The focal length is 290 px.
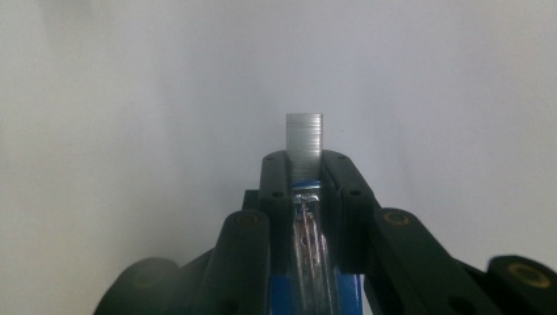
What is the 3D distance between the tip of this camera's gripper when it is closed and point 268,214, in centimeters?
4.0

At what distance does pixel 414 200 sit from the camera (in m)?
0.176

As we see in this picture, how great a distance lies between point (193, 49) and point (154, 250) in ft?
0.433

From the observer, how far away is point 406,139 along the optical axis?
0.177 m

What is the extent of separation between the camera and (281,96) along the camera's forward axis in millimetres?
181

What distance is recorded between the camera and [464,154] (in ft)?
0.575

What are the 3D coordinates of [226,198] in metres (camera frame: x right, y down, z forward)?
(-0.033, 0.026, 0.181)

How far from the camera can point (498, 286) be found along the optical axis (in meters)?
0.053

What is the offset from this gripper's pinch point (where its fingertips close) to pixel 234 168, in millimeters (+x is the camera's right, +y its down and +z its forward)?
(-36, 1, 69)

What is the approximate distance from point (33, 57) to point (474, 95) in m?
0.285

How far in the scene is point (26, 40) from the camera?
0.618 feet

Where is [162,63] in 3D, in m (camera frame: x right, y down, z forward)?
(-0.075, -0.061, 0.185)

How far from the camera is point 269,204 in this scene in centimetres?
7.5

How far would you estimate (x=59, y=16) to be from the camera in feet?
0.617

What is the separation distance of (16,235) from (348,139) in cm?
22.5

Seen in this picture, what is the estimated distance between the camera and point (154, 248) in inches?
7.18

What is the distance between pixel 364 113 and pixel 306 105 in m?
0.036

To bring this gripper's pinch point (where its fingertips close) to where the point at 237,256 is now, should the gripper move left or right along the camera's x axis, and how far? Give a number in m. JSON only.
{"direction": "left", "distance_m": 0.017}

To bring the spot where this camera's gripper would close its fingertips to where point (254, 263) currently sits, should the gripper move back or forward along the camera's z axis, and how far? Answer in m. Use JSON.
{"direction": "back", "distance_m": 0.057}

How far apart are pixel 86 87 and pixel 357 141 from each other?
0.180m

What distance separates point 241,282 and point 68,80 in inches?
7.97

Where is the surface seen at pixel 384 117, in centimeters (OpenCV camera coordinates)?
(6.6, -2.5, 17.8)
